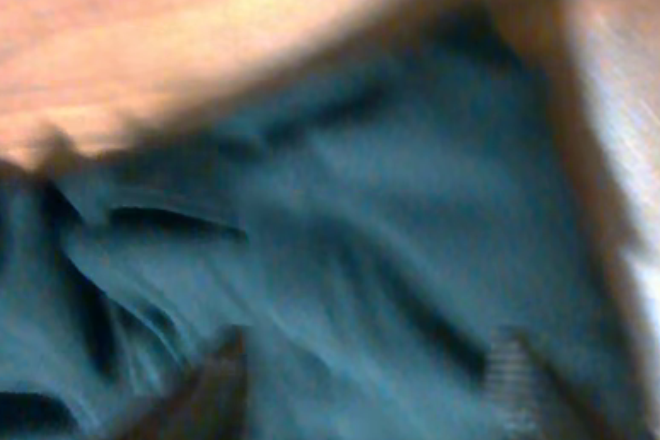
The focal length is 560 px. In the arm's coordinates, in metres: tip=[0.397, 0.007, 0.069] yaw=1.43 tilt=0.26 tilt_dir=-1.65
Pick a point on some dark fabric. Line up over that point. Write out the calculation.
Dark fabric: pixel (350, 222)
Spot straight below the gripper: (437, 201)
Gap right in the picture: about -0.025 m
Gap up in the picture: about -0.012 m
Picture right, in the arm's axes = (cos(yaw), sin(yaw)) = (cos(1.43), sin(1.43)) = (0.140, 0.990)
Picture up, in the arm's axes = (-sin(yaw), cos(yaw)) = (-0.990, 0.140)
Move = gap right * picture right + gap up * picture up = -0.025 * (0.140, 0.990) + (-0.012) * (-0.990, 0.140) = (0.008, -0.026) m
New position = tip + move = (0.397, 0.007) + (0.008, -0.026) = (0.405, -0.019) m
Distance to move = sqrt(0.008^2 + (-0.026)^2) = 0.027 m
Already lined up (within 0.02 m)? 0.027 >= 0.02, so no
